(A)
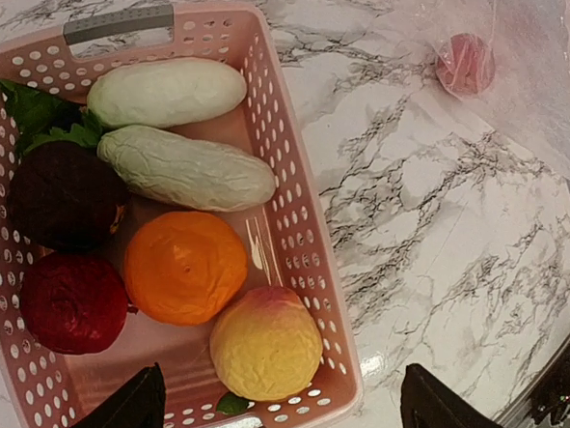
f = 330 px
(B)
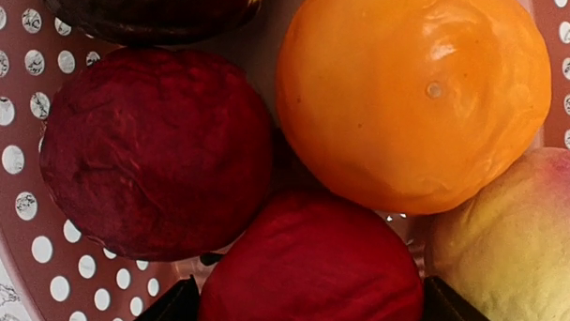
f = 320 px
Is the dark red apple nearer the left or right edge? left
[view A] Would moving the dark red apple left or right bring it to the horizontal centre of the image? right
